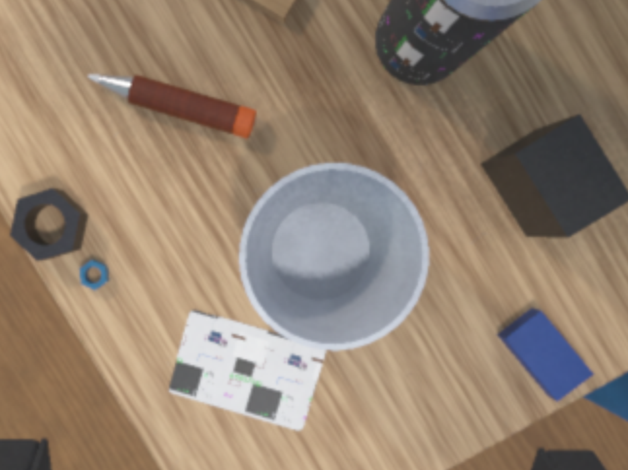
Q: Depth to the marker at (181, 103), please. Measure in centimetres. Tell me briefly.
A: 38.9 cm or so.
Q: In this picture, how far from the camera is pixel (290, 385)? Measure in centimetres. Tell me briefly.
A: 41.2 cm, roughly.
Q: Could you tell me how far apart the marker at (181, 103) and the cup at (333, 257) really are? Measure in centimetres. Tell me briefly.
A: Estimated: 12.6 cm.
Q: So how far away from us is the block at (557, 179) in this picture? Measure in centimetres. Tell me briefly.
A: Close to 36.5 cm.
